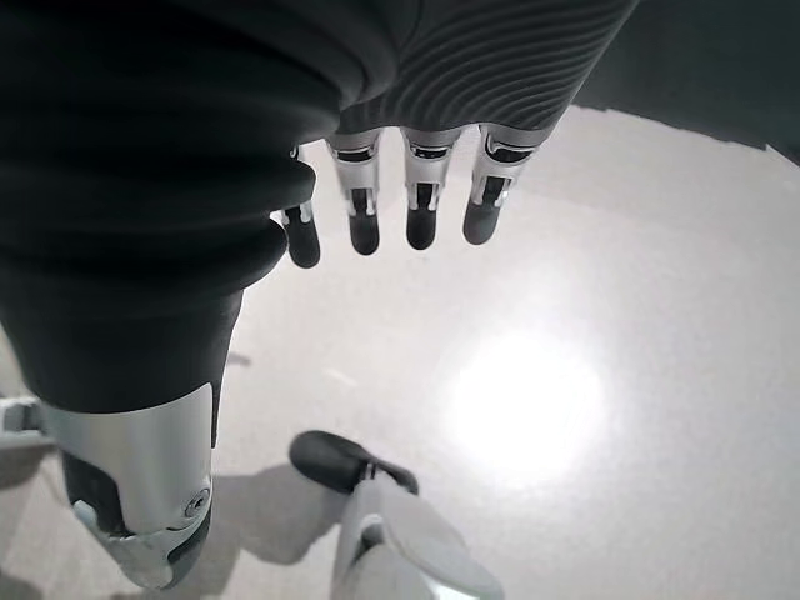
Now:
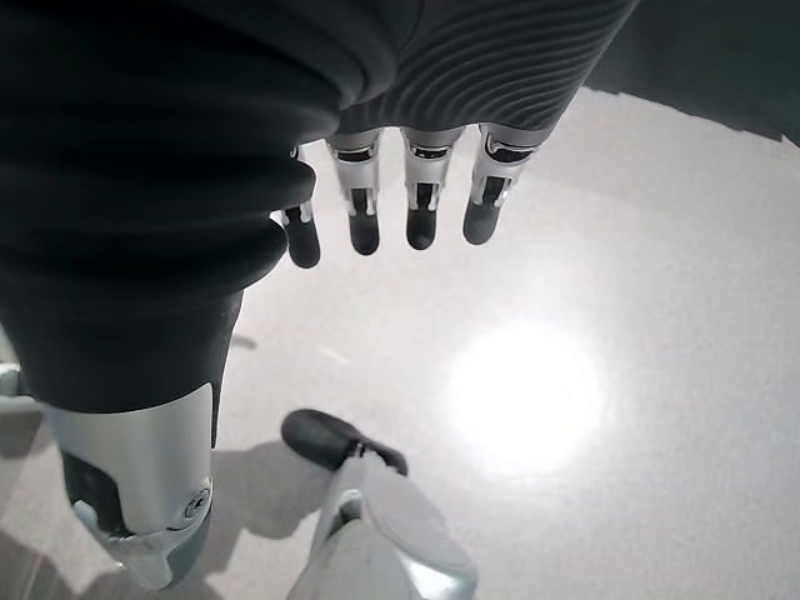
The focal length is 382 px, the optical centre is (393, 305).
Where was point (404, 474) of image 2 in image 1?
[415, 493]
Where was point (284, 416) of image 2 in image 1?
[291, 439]
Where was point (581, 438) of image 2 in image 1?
[589, 448]
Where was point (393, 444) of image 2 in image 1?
[402, 463]
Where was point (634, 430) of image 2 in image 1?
[641, 439]
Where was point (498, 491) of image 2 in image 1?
[509, 506]
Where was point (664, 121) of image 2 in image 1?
[652, 134]
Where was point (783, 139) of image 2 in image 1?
[767, 148]
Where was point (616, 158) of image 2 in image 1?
[608, 171]
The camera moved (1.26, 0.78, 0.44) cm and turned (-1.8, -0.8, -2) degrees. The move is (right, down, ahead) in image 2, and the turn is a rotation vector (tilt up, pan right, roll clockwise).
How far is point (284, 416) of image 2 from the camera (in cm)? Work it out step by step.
Match in image 1: (291, 439)
Lens distortion: small
With the camera's turn undone = (291, 439) rotated by (1.8, 0.8, 2) degrees = (293, 422)
Shift in x = 293 - 284 = 9 px, too small to triangulate
Depth by eye ~ 54.8 cm
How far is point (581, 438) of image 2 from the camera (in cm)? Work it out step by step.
Match in image 1: (589, 448)
Lens distortion: small
With the camera's turn undone = (589, 448) rotated by (1.8, 0.8, 2) degrees = (589, 442)
Shift in x = 589 - 581 = 8 px, too small to triangulate
Depth by eye ~ 53.7 cm
